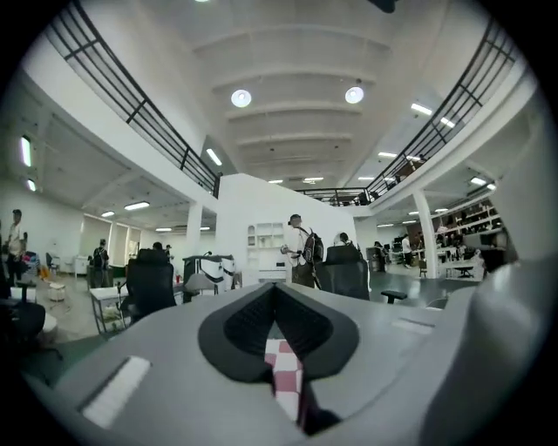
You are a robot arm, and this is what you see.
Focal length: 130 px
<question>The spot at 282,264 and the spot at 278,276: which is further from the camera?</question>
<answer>The spot at 282,264.</answer>
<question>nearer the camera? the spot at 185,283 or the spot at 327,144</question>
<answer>The spot at 185,283.</answer>
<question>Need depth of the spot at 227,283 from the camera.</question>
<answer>2.80 m.</answer>
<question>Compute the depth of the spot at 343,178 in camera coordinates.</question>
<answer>7.59 m.</answer>
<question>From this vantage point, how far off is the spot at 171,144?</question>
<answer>2.32 m.</answer>
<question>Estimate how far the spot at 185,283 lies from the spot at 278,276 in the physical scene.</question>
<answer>1.91 m.</answer>
